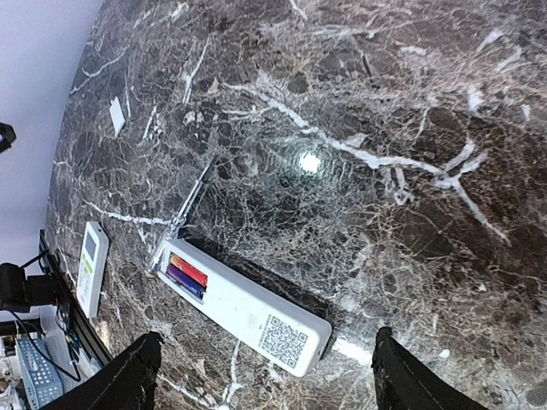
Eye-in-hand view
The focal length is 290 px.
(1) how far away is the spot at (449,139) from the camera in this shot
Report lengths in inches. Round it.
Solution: 5 in
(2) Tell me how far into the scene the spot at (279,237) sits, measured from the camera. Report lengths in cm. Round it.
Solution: 19 cm
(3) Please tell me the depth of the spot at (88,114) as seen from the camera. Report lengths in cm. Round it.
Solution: 42 cm
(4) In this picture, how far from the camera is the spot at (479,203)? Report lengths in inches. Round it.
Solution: 5 in
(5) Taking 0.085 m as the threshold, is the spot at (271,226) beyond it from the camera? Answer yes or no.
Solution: Yes
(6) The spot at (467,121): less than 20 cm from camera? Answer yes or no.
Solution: Yes
